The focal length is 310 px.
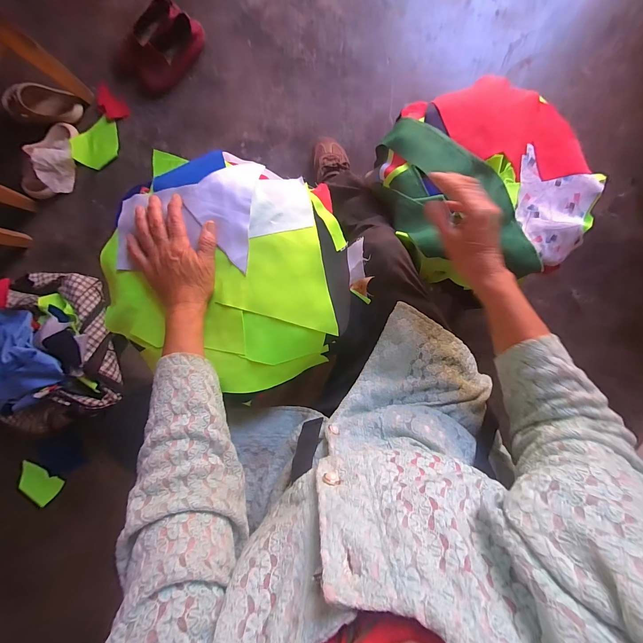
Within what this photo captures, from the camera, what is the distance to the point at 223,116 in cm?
85.7

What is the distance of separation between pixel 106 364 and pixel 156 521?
718 mm

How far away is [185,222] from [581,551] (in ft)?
1.59

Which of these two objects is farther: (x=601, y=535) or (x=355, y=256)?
(x=355, y=256)

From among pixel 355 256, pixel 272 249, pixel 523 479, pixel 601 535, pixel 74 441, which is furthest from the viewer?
pixel 74 441

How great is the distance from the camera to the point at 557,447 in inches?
11.45

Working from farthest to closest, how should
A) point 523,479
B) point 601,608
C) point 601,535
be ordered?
point 523,479
point 601,535
point 601,608

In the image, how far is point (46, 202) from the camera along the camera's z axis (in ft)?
2.83

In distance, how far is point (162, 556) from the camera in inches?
9.85

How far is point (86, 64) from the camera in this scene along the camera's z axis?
812mm

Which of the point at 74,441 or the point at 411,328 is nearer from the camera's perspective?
the point at 411,328

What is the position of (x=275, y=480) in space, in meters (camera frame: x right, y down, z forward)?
(-0.065, 0.222, 0.432)

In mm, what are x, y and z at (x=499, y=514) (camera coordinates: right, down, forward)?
(127, 137, 219)

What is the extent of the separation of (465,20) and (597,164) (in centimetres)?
51.7

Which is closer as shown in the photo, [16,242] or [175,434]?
[175,434]

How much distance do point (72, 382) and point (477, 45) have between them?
1.41 m

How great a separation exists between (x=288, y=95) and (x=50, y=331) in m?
0.90

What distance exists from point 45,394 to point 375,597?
98.4 cm

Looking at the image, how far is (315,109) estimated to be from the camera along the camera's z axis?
33.32 inches

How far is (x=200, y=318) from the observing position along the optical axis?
0.40 meters

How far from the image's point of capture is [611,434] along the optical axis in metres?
0.30

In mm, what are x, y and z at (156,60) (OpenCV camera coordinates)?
(-442, -701, 827)

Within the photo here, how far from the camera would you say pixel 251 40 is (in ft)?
2.74
